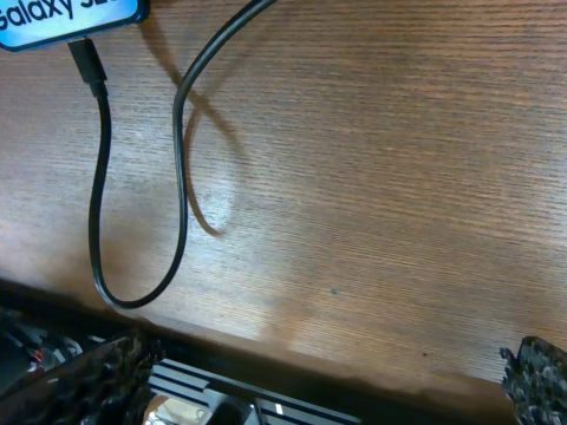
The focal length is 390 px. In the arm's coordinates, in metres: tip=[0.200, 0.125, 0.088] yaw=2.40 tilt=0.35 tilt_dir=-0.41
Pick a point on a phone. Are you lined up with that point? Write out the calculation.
Phone: at (27, 24)
Spot straight below the gripper: (408, 183)
Error right in the picture ≈ -0.173 m
Error up in the picture ≈ 0.063 m
Picture right, in the arm's axes = (cos(yaw), sin(yaw)) = (cos(2.40), sin(2.40)) = (-0.737, 0.675)
Picture up, in the arm's axes = (-sin(yaw), cos(yaw)) = (-0.675, -0.737)
Move = error right * picture right + error up * picture up = -0.173 * (-0.737, 0.675) + 0.063 * (-0.675, -0.737) = (0.085, -0.163) m
New position = tip + move = (0.200, 0.125) + (0.085, -0.163) = (0.285, -0.038) m
Length of the move = sqrt(0.085^2 + (-0.163)^2) = 0.184 m
Lined up (within 0.02 m)? 0.184 >= 0.02, so no
